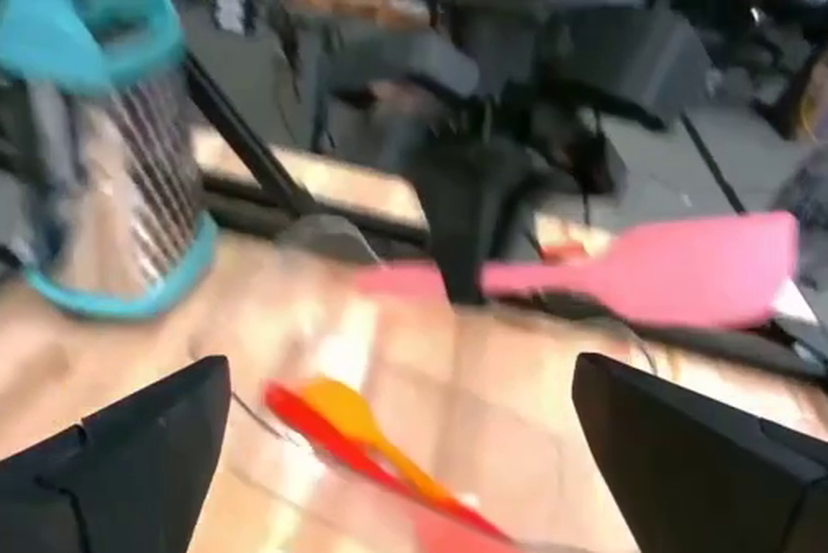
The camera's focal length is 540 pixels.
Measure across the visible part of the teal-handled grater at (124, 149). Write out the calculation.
Physical size ≈ 12.1 cm
Edge pixels: (19, 168), (192, 138)
Size in pixels = sqrt((192 - 19)^2 + (168 - 138)^2) = 176 px
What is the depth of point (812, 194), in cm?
189.3
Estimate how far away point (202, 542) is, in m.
0.31
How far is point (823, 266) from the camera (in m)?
2.02
